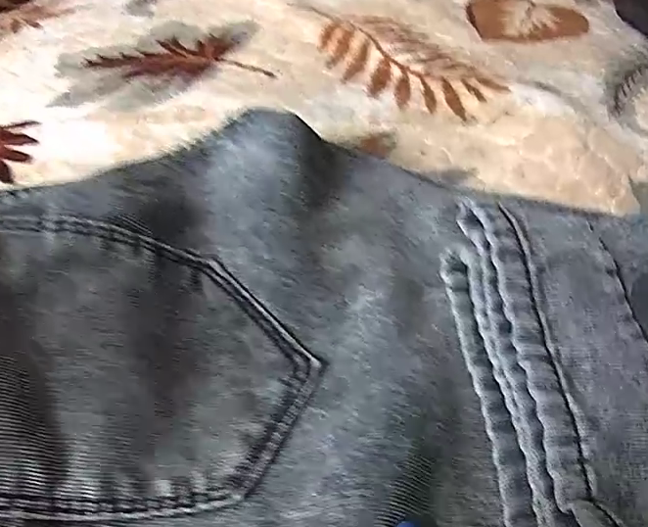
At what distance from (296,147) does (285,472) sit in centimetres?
14.4

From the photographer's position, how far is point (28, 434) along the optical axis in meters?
0.148

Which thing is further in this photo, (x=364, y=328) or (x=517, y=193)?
(x=517, y=193)

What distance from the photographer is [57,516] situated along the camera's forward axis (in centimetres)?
14.4

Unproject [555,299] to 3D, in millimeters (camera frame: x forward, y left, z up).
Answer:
(226, -93, -11)

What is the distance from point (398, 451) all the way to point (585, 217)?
16.3 centimetres

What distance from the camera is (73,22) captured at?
0.456 m

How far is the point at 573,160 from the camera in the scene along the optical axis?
0.316 metres

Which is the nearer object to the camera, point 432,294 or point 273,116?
point 432,294

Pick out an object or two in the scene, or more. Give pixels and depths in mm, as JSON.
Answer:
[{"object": "leaf-print blanket", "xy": [253, 53], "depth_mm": 402}]

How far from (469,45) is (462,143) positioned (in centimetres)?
14.0

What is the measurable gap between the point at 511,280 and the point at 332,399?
8.8 cm

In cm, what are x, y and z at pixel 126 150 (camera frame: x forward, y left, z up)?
(31.1, 10.4, 6.3)

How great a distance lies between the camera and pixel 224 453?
17.4 centimetres

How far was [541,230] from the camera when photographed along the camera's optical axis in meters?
0.252

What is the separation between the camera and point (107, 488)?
154 millimetres

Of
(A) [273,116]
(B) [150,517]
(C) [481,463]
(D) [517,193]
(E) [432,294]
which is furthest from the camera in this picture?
(D) [517,193]

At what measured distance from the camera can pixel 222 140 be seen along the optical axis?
26.7 centimetres
